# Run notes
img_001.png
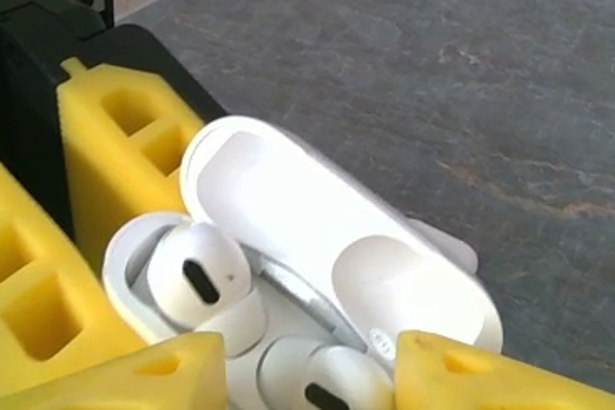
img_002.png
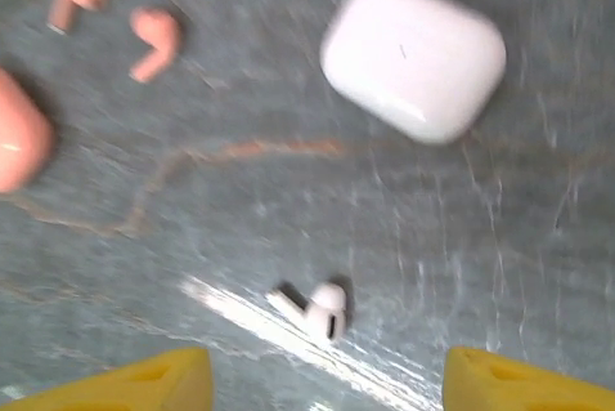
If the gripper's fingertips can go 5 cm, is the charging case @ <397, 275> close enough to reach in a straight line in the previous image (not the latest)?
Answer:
yes
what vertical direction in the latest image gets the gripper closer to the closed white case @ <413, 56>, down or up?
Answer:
up
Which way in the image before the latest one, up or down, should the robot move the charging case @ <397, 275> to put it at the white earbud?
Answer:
down
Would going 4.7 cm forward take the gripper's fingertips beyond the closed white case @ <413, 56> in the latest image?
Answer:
no
